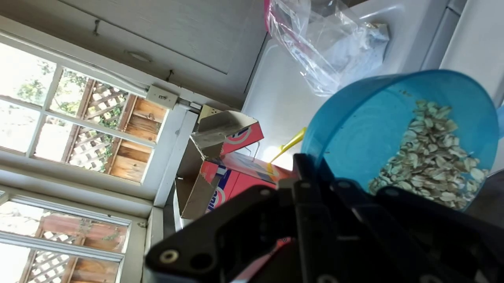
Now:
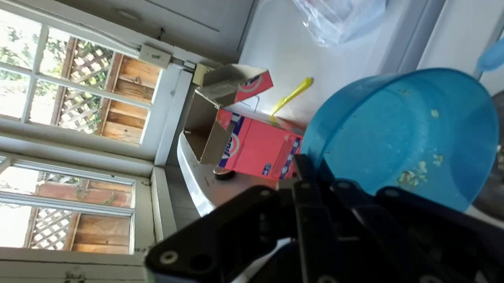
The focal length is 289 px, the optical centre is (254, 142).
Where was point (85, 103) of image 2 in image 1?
[98, 137]
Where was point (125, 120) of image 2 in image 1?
[135, 154]
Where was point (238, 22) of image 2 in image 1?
[246, 66]
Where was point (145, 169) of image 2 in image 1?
[143, 210]
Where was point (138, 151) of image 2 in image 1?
[139, 191]
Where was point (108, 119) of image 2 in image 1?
[118, 153]
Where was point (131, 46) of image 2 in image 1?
[140, 86]
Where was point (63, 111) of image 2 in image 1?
[77, 143]
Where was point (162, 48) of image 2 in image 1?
[170, 89]
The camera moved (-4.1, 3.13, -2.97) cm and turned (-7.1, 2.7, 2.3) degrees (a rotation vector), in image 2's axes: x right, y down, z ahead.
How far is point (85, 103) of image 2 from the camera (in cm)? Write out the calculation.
Match in image 1: (98, 137)
Lens distortion: small
Without the rotation = (98, 137) rotated by (7.1, -2.7, -2.3) degrees = (78, 107)
Shift in x = 78 - 85 = -7 px, too small to triangulate
Depth: about 226.6 cm
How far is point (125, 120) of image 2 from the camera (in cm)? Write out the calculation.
Match in image 1: (135, 154)
Lens distortion: small
Without the rotation = (135, 154) rotated by (7.1, -2.7, -2.3) degrees = (118, 123)
Shift in x = 118 - 125 = -7 px, too small to triangulate
Depth: about 240.3 cm
